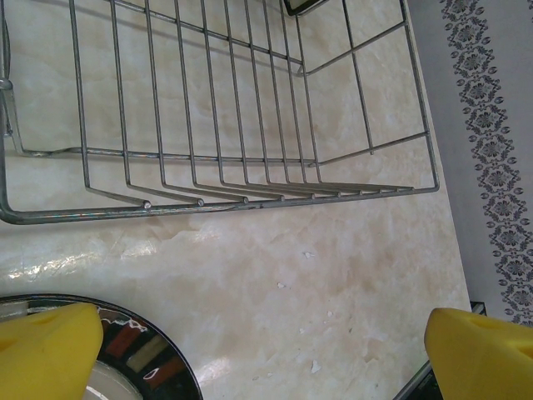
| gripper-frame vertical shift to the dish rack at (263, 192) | 2.3 in down. |
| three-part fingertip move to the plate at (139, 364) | 3.2 in left, 4.5 in down and 2.9 in forward. |
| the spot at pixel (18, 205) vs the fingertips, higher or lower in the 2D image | Higher. |
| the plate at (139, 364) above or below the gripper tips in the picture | Below. |
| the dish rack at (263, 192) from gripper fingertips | 9.0 in. |
